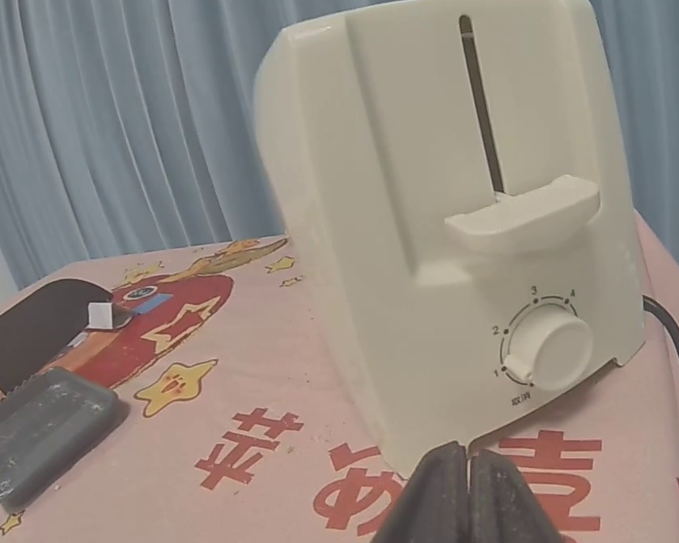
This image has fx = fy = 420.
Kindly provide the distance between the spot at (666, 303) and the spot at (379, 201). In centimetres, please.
28.7 cm
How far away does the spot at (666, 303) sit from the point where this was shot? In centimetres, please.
26.3 cm
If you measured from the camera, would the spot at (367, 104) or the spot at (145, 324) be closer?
the spot at (367, 104)
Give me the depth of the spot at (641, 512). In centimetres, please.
9.7 cm
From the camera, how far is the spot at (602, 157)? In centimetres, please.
12.5 cm
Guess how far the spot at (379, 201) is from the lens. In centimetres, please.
11.6 cm
